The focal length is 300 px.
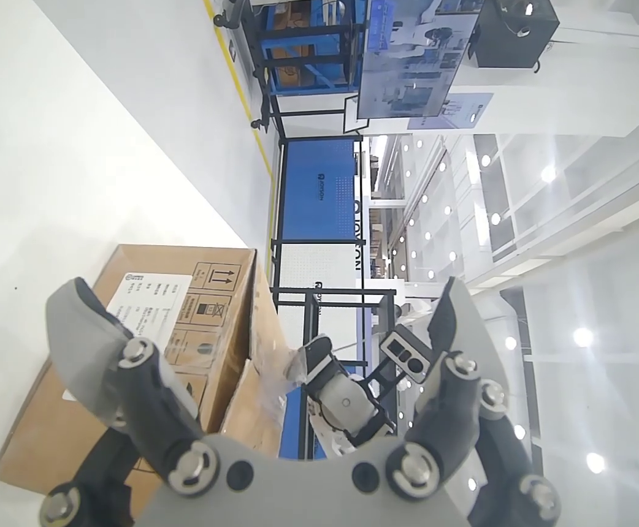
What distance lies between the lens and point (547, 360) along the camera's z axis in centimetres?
514.8

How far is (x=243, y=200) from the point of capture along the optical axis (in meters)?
2.580

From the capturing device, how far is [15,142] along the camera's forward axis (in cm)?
20.5

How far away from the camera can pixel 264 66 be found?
2624 millimetres

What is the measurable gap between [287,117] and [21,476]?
4.054m

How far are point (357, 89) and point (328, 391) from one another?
3.369 metres

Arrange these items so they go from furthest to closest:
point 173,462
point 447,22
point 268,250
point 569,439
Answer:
point 569,439 > point 268,250 > point 447,22 > point 173,462

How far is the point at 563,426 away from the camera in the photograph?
15.375 feet

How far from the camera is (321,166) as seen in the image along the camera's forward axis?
3864 mm

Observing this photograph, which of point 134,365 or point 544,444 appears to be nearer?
point 134,365

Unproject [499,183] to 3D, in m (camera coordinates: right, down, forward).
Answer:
(3.286, -1.461, 5.436)

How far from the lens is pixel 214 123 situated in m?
1.986

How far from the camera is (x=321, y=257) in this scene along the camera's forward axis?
3539mm

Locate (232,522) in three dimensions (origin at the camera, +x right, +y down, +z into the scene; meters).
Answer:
(-0.016, 0.048, 0.050)

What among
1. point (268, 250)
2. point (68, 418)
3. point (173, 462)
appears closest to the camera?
point (173, 462)

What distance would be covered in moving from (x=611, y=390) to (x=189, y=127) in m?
6.261

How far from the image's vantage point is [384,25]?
212.6cm

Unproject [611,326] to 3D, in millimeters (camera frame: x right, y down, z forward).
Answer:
(4468, 963, 4383)

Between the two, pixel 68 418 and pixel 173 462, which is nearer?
pixel 173 462

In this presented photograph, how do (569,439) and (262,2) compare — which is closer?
(262,2)

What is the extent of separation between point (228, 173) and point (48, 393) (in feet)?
7.317

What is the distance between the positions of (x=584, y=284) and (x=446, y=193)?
284.9 centimetres

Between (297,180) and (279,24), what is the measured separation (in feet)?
5.369
